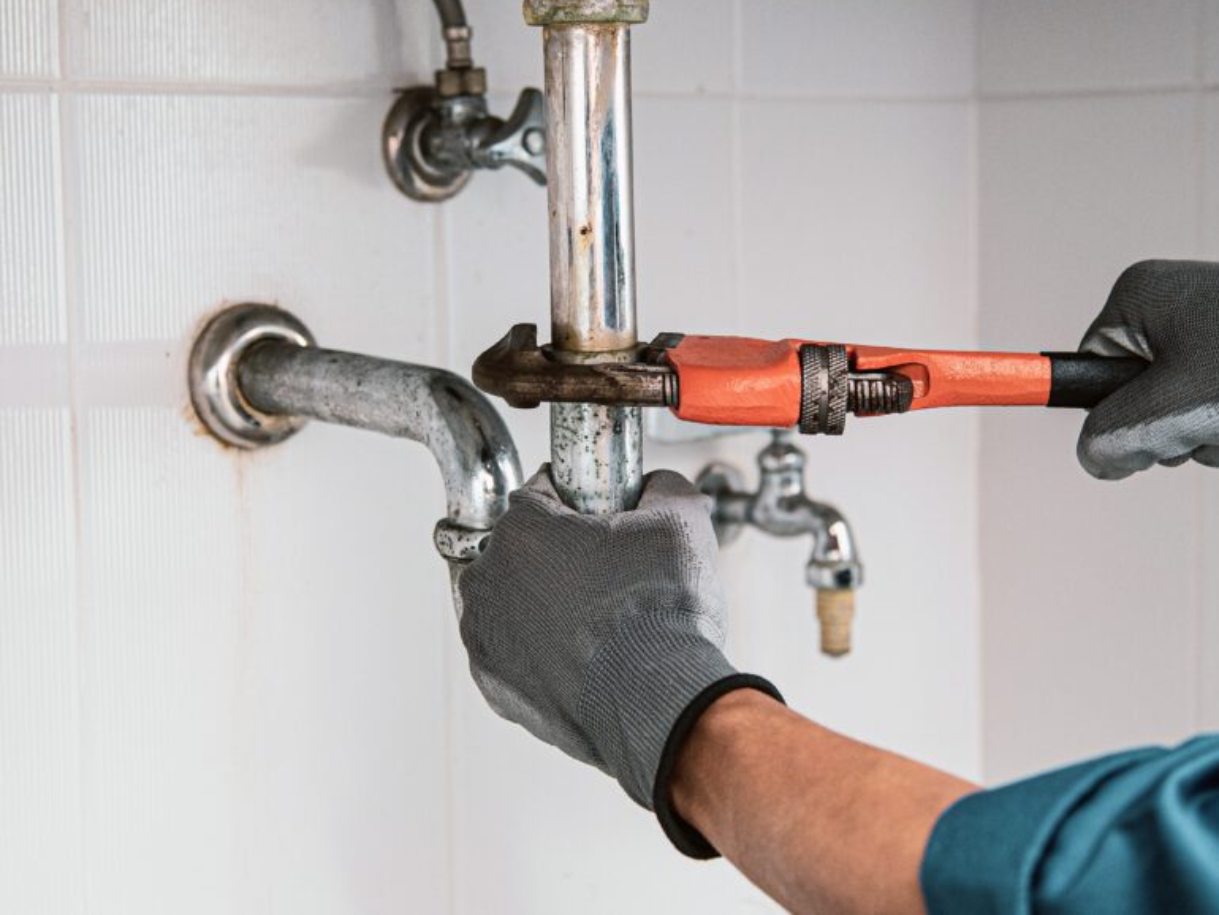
- breadth of the chrome drain pipe located at column 358, row 394 (cm): 2.8
